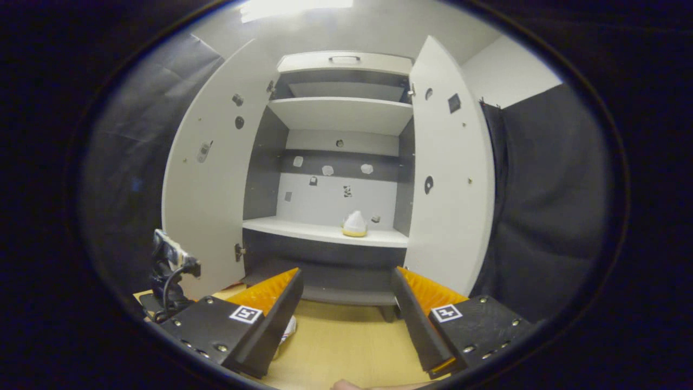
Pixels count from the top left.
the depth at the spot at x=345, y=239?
The distance between the lens and the spot at x=345, y=239 is 398 mm.

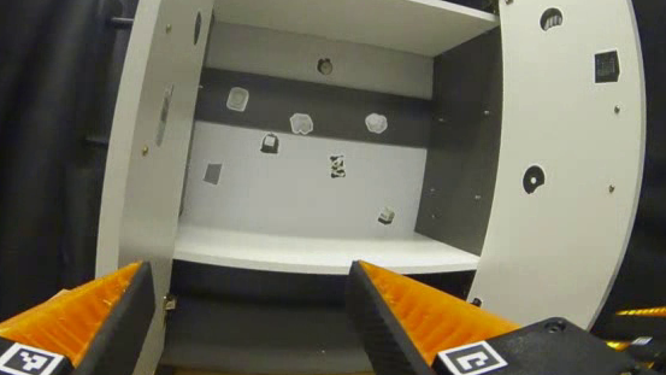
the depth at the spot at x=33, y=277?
The distance between the lens and the spot at x=33, y=277 is 691 mm.

